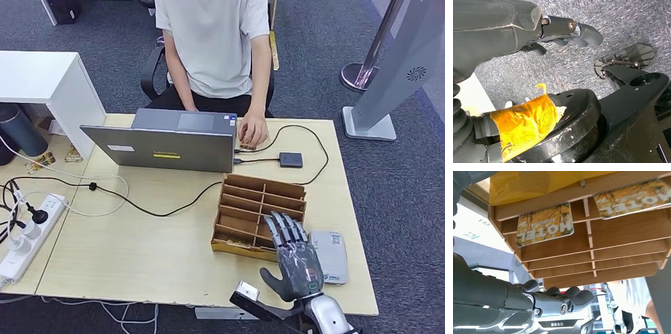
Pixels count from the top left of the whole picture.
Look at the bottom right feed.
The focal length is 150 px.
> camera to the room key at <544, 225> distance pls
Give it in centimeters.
14 centimeters.
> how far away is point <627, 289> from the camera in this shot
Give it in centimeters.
84 centimeters.
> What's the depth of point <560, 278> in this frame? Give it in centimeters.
28 centimeters.
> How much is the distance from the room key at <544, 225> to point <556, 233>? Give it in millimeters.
17 millimeters.
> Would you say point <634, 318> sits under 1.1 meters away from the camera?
Nope.
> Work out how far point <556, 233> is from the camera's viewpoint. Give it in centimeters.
13 centimeters.
